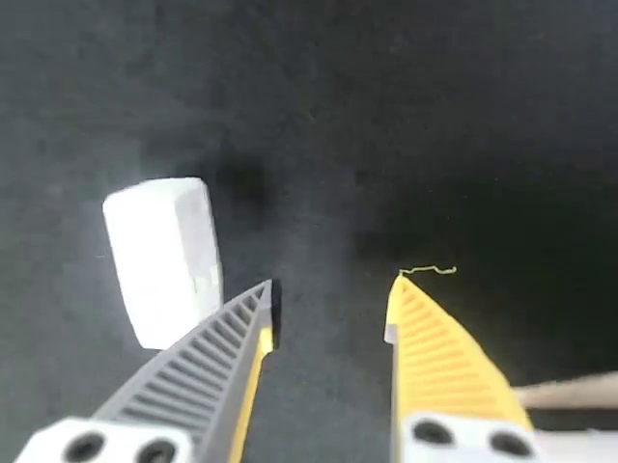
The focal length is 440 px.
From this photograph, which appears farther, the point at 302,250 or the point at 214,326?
the point at 302,250

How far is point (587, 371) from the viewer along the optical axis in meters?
0.15

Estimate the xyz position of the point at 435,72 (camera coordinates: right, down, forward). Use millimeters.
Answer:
(42, -47, 136)

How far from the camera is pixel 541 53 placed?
0.13 meters

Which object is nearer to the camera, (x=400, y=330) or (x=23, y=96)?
(x=400, y=330)

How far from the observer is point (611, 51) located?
126 mm

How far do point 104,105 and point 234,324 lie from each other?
0.325 feet

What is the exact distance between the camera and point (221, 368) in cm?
9.2

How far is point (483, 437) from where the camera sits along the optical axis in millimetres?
71

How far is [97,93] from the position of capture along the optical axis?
0.16 metres

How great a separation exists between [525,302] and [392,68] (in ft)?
0.29

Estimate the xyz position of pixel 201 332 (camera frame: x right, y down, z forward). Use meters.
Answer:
(-0.023, 0.025, 0.103)

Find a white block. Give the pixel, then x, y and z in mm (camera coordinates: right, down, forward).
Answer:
(163, 256), at (-38, 9, 125)

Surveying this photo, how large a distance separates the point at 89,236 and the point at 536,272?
6.30 inches

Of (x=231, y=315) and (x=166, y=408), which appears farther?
(x=231, y=315)

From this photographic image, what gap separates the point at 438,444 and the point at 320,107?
0.343ft

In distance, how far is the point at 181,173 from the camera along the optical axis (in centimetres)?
15.8

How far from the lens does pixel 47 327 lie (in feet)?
0.60
